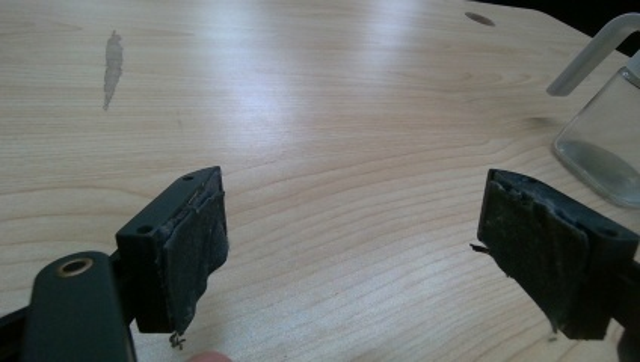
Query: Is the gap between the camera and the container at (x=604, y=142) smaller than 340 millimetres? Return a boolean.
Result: True
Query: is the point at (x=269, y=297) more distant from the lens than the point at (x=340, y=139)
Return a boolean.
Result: False
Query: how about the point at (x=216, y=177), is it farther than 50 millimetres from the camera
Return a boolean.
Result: True
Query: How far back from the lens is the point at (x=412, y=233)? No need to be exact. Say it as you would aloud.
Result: One hundred fifty-six millimetres.
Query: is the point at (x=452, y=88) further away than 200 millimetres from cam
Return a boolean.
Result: True
